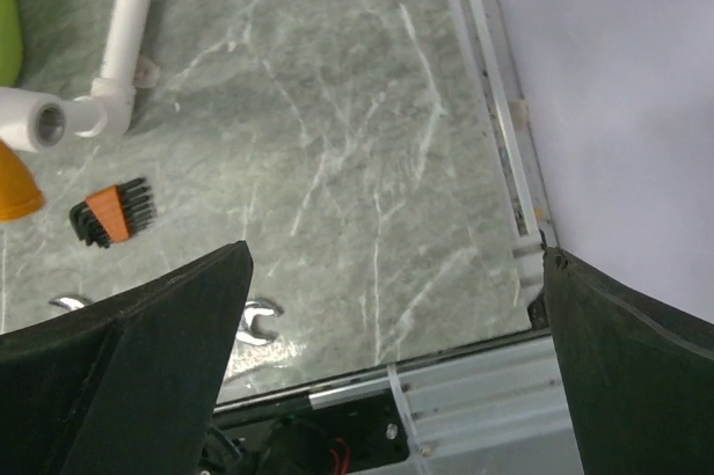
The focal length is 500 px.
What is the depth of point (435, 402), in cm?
47.1
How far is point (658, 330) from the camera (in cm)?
8.5
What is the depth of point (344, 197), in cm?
45.8
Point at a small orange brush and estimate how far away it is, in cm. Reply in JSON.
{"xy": [110, 211], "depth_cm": 45.6}
